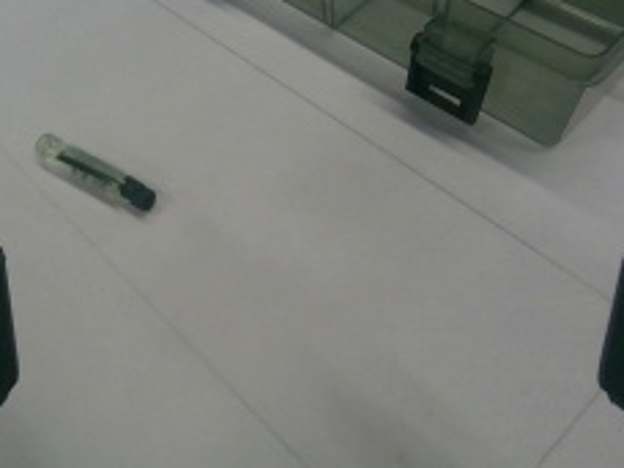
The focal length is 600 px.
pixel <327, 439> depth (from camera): 0.16 metres.
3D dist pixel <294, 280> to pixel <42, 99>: 0.13 metres.
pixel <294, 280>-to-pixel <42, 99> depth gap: 0.05 metres.
